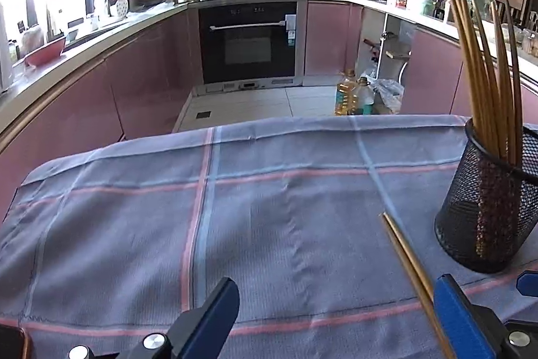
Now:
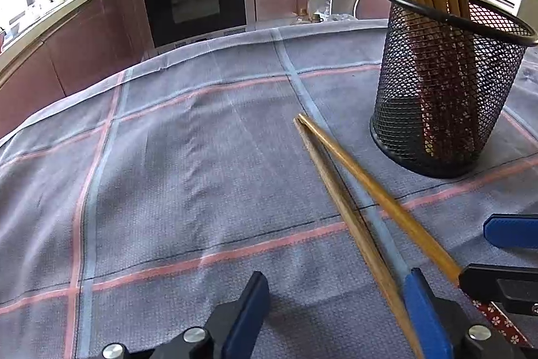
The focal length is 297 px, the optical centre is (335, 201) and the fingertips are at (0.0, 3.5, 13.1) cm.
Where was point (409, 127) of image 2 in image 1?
[465, 232]
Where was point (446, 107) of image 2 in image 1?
[496, 220]
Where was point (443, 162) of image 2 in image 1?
[488, 262]
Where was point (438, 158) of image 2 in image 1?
[485, 259]
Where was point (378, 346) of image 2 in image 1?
out of view
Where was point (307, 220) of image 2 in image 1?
[390, 300]
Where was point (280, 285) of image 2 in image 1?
[372, 345]
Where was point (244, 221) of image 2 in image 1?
[344, 297]
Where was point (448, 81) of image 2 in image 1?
[500, 202]
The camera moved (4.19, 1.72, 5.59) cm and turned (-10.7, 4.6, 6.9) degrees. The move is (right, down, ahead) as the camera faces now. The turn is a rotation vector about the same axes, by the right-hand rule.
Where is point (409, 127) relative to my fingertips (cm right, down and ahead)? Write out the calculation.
Same point in image 1: (465, 232)
Lens distortion: too large to triangulate
Depth by eye ≈ 16.2 cm
Right of the camera ≈ 4.2 cm
Down from the camera ≈ -4.2 cm
Offset = (right, down, depth) - fingertips = (4.2, -4.2, 16.2) - (0.0, 3.5, 13.1) = (4.2, -7.7, 3.1) cm
Would the fingertips close on that exact spot? no
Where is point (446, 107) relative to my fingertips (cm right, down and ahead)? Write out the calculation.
Same point in image 1: (496, 220)
Lens distortion: too large to triangulate
Depth by eye ≈ 14.2 cm
Right of the camera ≈ 5.8 cm
Down from the camera ≈ -4.9 cm
Offset = (right, down, depth) - fingertips = (5.8, -4.9, 14.2) - (0.0, 3.5, 13.1) = (5.8, -8.4, 1.1) cm
Would the fingertips close on that exact spot? no
